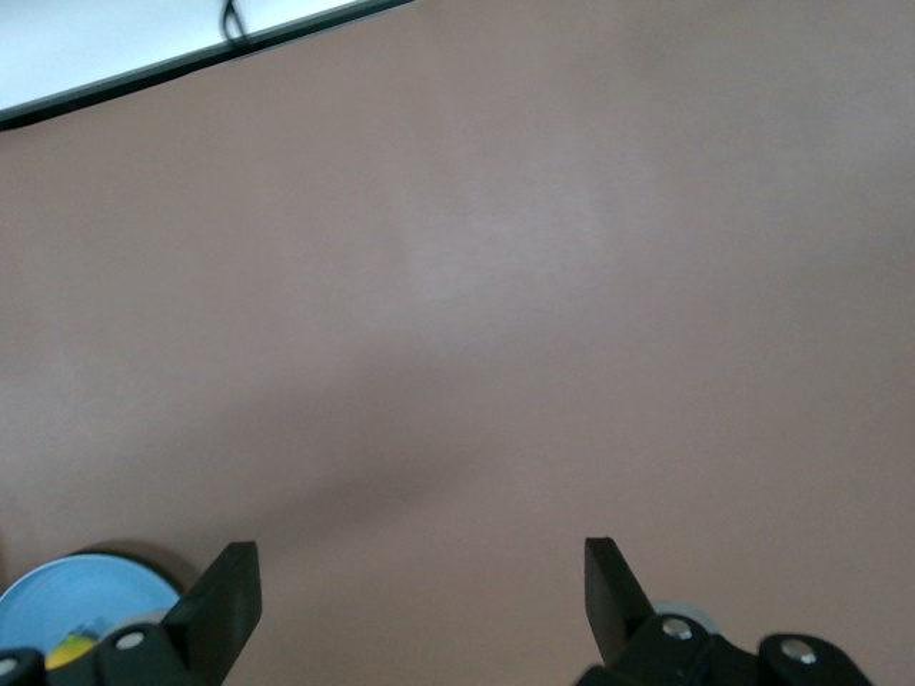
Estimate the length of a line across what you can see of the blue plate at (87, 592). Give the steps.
Actual size ~ 8.1 cm
Edges: (68, 557), (93, 634)
Apparent size = sqrt((93 - 68)**2 + (634 - 557)**2) = 81 px
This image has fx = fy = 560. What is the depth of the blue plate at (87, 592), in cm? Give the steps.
Distance from the camera = focal length * actual size / apparent size = 560 * 8.1 / 81 = 56.0 cm
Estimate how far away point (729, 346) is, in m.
0.57
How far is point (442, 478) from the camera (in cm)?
56.1
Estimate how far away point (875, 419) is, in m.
0.58
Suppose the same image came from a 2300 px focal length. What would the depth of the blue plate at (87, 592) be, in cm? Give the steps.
Distance from the camera = focal length * actual size / apparent size = 2300 * 8.1 / 81 = 230.0 cm
